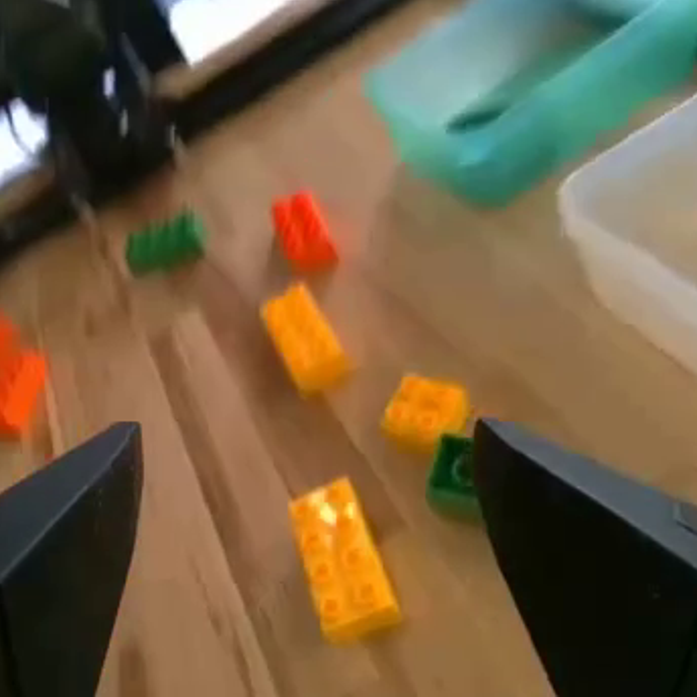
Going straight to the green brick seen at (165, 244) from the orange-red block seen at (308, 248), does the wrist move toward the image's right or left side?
Left

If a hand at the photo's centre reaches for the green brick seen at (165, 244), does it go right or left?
Left

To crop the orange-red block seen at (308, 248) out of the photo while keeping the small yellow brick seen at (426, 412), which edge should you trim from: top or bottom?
Top

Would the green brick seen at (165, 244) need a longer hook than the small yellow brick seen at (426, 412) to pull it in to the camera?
Yes

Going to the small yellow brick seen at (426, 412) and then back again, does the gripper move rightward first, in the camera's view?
Yes

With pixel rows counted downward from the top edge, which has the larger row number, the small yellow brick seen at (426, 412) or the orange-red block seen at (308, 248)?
The small yellow brick

